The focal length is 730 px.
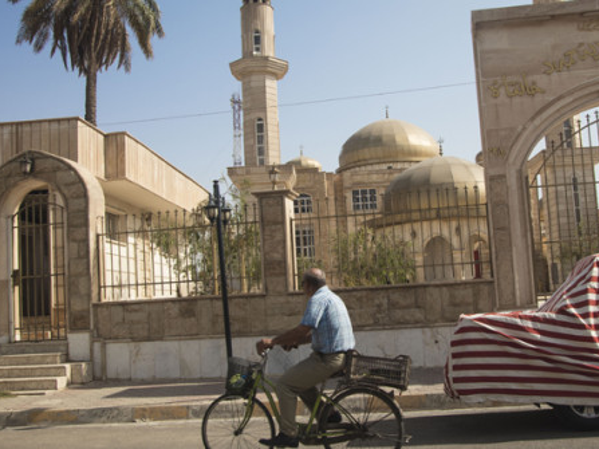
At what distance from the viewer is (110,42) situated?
21.0 metres

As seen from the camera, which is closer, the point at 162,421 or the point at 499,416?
the point at 499,416

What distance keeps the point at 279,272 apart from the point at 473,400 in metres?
5.27

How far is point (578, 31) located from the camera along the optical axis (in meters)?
10.7

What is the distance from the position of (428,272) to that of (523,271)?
17.0 metres

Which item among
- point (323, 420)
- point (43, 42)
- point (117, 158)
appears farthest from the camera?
point (43, 42)

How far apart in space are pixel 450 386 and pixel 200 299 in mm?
5629

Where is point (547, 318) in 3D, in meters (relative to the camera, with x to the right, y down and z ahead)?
(2.02, 0.76, 5.80)

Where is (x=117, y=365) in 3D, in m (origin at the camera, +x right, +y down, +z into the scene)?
(-2.75, 2.13, 11.18)

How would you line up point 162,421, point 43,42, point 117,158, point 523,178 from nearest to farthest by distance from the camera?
1. point 162,421
2. point 523,178
3. point 117,158
4. point 43,42

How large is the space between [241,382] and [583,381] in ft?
8.96

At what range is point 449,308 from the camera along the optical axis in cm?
1042

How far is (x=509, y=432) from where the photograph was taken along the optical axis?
19.7ft

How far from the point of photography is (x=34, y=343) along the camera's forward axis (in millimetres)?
11512

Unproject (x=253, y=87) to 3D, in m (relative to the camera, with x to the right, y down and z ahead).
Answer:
(-2.38, -7.21, 38.54)

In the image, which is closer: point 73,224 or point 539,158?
point 73,224

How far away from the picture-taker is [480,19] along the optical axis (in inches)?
424

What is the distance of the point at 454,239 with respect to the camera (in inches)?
1094

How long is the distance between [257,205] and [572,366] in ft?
21.7

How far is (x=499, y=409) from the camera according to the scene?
7.28m

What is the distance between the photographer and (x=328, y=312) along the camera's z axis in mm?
5157

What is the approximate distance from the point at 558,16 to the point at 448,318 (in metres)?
4.83

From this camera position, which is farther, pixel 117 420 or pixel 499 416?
pixel 117 420
